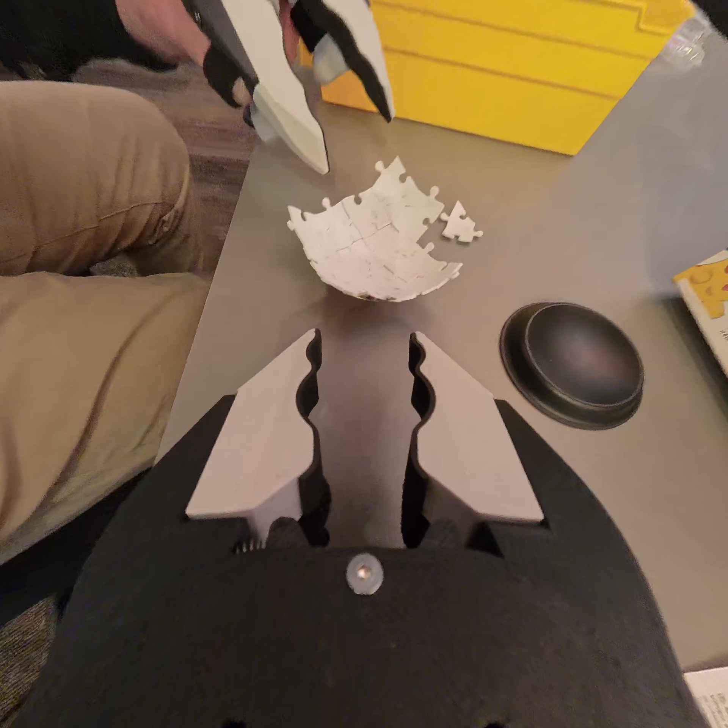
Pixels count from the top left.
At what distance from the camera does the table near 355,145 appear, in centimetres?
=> roughly 28.6 centimetres
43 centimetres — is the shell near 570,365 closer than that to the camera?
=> yes
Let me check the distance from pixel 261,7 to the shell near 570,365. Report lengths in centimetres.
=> roughly 26.3 centimetres
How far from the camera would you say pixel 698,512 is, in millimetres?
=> roughly 162 millimetres
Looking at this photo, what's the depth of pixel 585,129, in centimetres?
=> roughly 28.6 centimetres
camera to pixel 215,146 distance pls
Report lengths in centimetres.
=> roughly 138.9 centimetres
